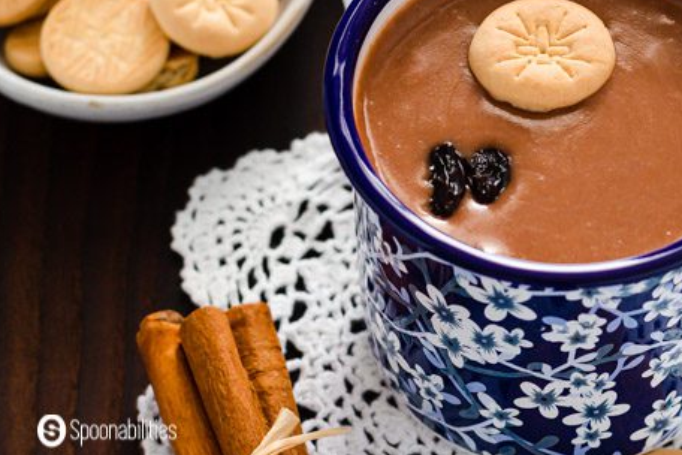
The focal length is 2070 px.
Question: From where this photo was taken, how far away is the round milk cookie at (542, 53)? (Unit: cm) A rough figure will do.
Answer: 39

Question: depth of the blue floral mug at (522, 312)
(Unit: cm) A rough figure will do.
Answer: 36

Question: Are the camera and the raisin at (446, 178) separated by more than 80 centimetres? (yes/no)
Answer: no

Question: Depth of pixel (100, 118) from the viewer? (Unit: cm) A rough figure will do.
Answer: 45

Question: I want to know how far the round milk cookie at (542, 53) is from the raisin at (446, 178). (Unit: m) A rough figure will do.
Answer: 0.03

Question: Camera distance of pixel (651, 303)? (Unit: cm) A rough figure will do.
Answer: 36

